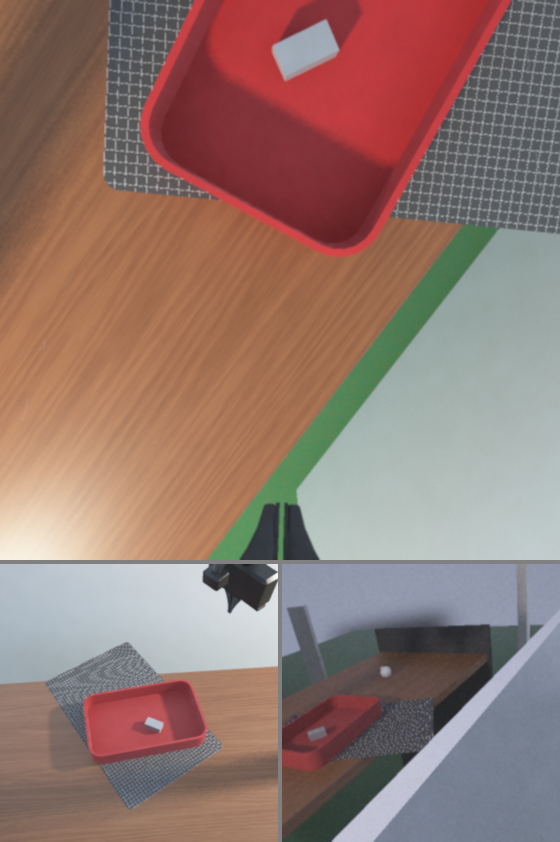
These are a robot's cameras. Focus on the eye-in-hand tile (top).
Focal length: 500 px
1. If I'm looking through this camera, how far away is pixel (359,129)?
Around 38.1 cm
2. 30 cm — is pixel (212,237) closer than that to the camera?
No
3. Which is closest to the camera between the tray at (316,121) and pixel (470,324)?
The tray at (316,121)
